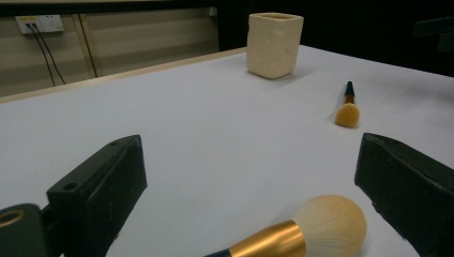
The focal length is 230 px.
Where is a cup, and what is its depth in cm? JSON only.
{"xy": [274, 27], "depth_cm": 39.5}
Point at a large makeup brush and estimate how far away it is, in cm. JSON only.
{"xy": [323, 232], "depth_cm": 14.8}
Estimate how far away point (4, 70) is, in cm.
109.6
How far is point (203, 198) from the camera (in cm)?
20.6
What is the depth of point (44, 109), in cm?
32.9
